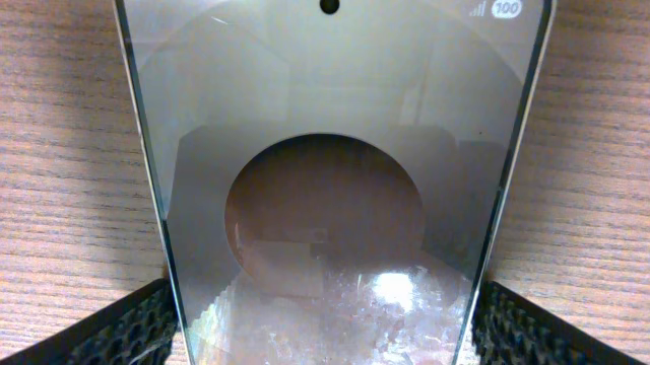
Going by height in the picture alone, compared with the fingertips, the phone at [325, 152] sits higher.
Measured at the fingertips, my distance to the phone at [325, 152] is 4.7 cm.
